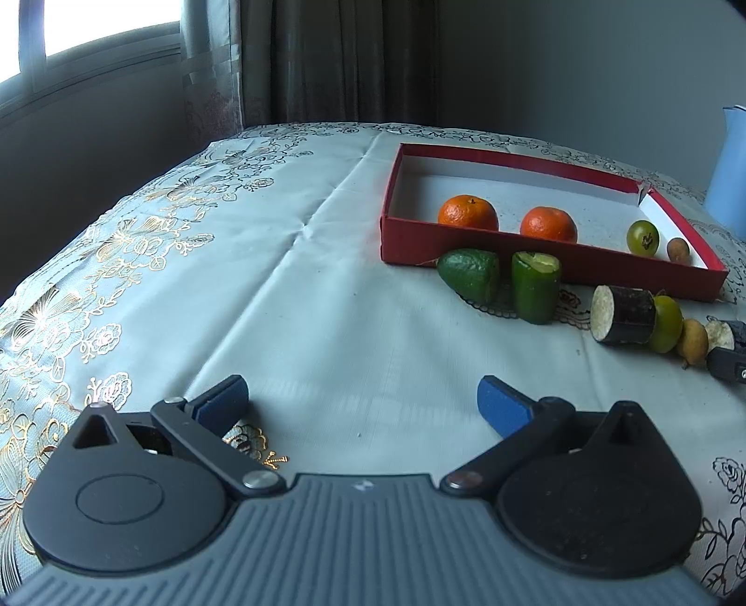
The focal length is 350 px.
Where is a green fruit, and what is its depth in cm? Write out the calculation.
Position in the image: (470, 272)
Endpoints: (463, 297), (472, 249)
Span in the image = sqrt((472 - 463)^2 + (297 - 249)^2) = 49 px
Physical span ≈ 2.9 cm
Depth = focal length * physical span / span in the image = 350 * 2.9 / 49 = 20.7 cm
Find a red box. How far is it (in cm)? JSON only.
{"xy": [604, 203], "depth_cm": 32.5}
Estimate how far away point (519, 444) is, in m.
0.07
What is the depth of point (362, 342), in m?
0.18
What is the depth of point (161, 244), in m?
0.26
